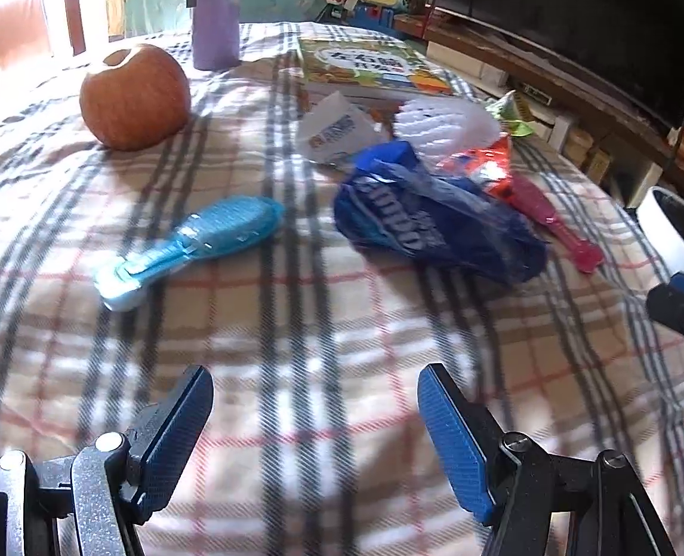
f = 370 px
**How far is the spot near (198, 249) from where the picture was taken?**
The camera is 7 inches from the spot near (198, 249).

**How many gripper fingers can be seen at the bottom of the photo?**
Two

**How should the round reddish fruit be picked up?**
Gently, around its sides, to avoid bruising

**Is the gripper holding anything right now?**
No, it's empty

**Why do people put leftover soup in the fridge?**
The cold slows the growth of germs, so it stays safe to eat for longer.

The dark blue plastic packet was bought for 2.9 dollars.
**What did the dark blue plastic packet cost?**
2.9 dollars

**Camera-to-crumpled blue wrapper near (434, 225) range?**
The depth is 6 inches.

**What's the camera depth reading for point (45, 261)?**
About 6 inches from the camera.

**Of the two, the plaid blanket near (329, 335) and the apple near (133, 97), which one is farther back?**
Probably the apple.

